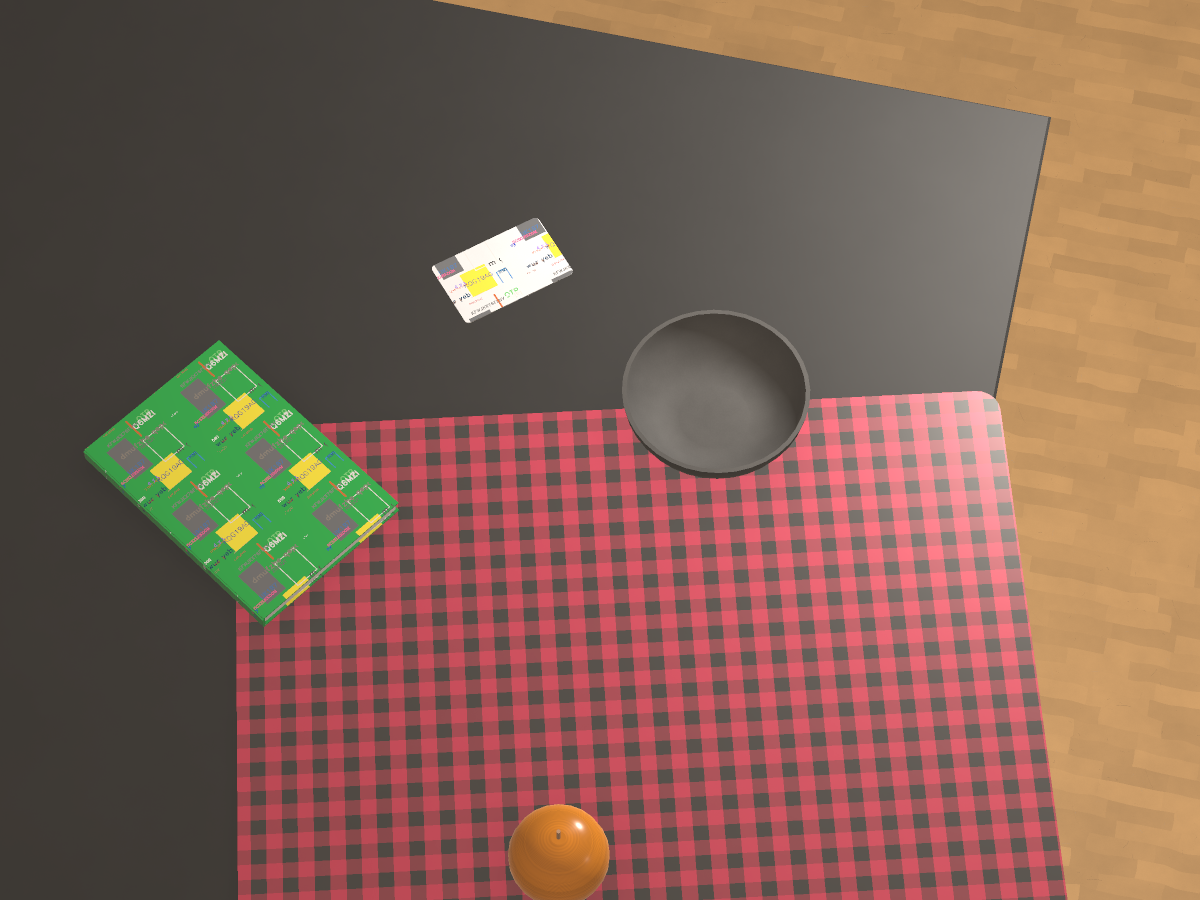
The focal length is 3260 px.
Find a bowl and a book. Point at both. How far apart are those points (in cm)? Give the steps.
Bowl: pixel (715, 393), depth ~ 224.1 cm
Book: pixel (241, 482), depth ~ 219.8 cm
Gap across the image ~ 32.7 cm
Depth gap = 224.1 - 219.8 = 4.3 cm
Total distance = sqrt(gap across the image**2 + depth gap**2) = sqrt(32.7**2 + 4.3**2) = 33.0 cm
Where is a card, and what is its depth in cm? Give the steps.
Location: (502, 270)
Edges: (449, 295), (555, 244)
Size in pixels = sqrt((555 - 449)**2 + (295 - 244)**2) = 118 px
Real size ~ 8.5 cm
Distance = focal length * real size / size in pixels = 3260 * 8.5 / 118 = 234.8 cm
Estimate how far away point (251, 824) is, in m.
2.091
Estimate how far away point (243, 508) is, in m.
2.189
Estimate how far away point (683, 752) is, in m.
2.116
